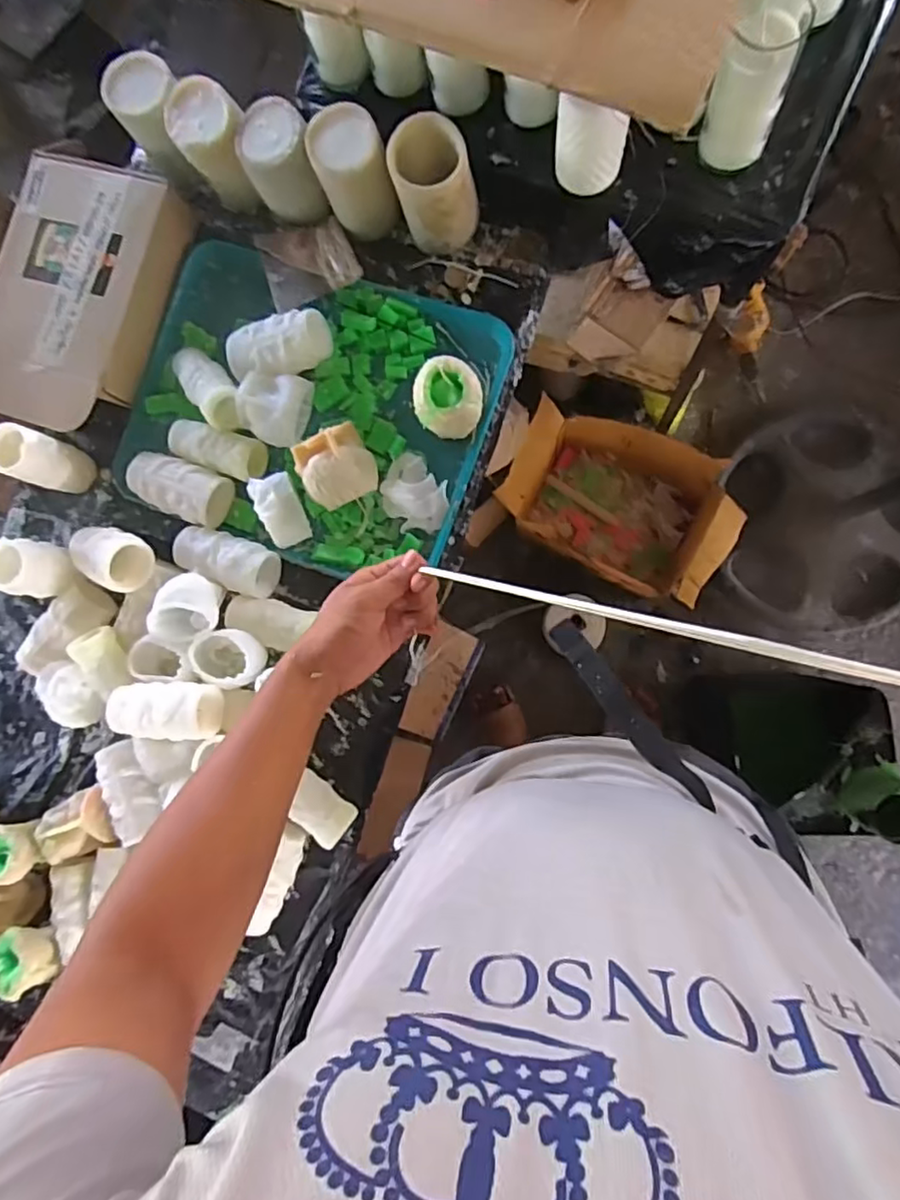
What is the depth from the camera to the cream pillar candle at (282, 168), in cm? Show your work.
Opposite edges: (261, 98), (296, 224)
Real size across the view ≈ 15.1 cm
Size in the image = √((296 - 261)² + (224 - 98)²) = 131 px
Focal length ≈ 630 px
Depth = focal length · real size / size in the image = 630 · 15.1 / 131 = 72.6 cm
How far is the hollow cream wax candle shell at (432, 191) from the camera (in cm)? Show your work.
Opposite edges: (411, 115), (459, 250)
Real size across the view ≈ 16.0 cm
Size in the image = √((459 - 411)² + (250 - 115)²) = 143 px
Depth = focal length · real size / size in the image = 630 · 16.0 / 143 = 70.5 cm
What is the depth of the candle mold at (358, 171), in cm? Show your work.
Opposite edges: (327, 106), (381, 238)
Real size across the view ≈ 16.1 cm
Size in the image = √((381 - 327)² + (238 - 106)²) = 143 px
Depth = focal length · real size / size in the image = 630 · 16.1 / 143 = 70.9 cm
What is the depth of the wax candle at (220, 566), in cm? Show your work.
Opposite edges: (173, 542), (279, 580)
Real size across the view ≈ 13.4 cm
Size in the image = √((279 - 173)² + (580 - 542)²) = 113 px
Depth = focal length · real size / size in the image = 630 · 13.4 / 113 = 74.7 cm
